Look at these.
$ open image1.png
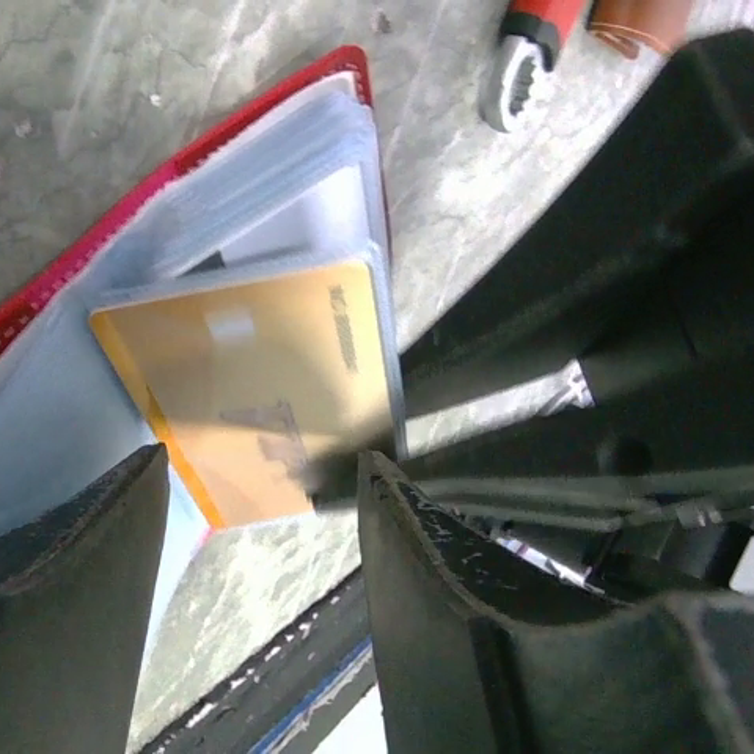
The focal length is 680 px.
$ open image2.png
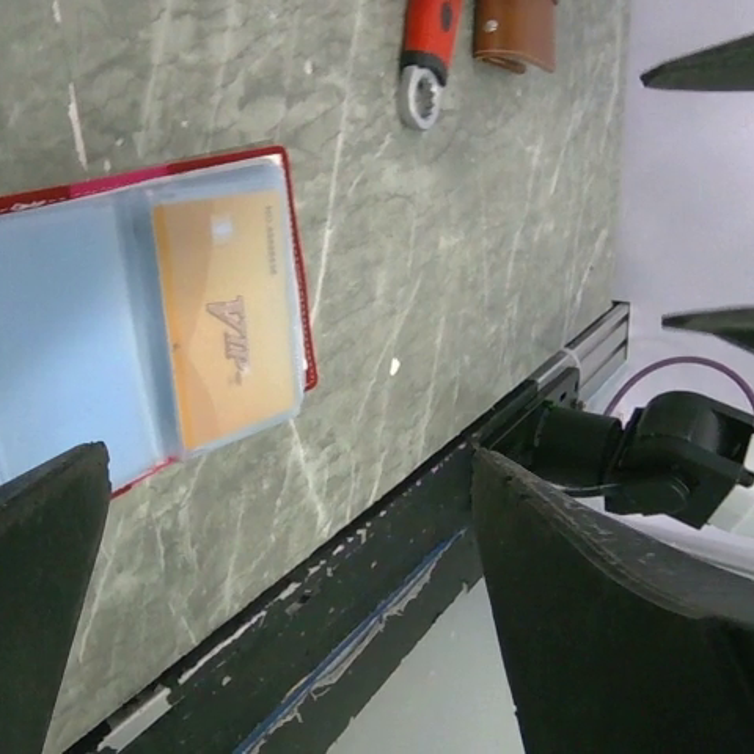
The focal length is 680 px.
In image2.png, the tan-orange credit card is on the left.
